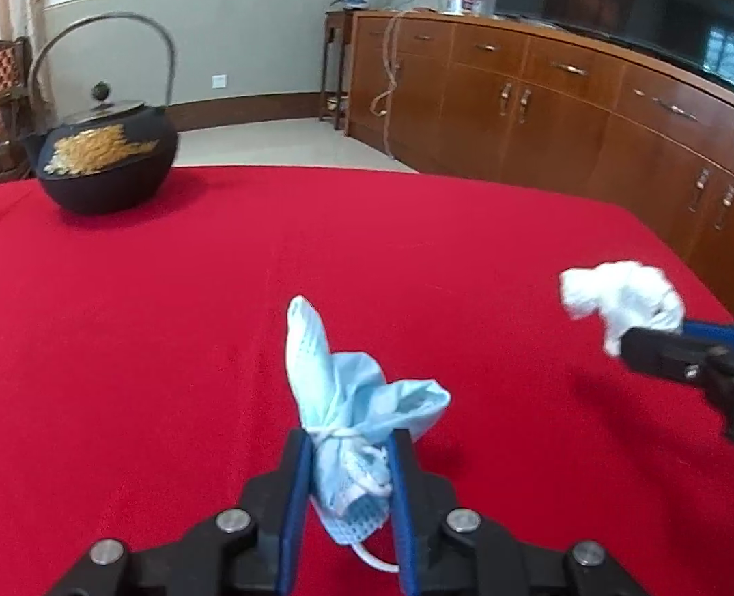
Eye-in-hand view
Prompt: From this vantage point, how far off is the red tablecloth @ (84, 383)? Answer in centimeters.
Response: 17.6cm or so.

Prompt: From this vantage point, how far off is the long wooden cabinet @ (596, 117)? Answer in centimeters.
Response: 106.0cm or so.

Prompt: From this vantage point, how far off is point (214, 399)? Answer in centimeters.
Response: 18.1cm or so.

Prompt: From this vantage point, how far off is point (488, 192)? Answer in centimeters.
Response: 45.0cm or so.

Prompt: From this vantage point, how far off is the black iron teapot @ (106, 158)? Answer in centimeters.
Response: 28.8cm or so.

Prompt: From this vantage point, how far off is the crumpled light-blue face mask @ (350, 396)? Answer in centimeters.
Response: 12.3cm or so.

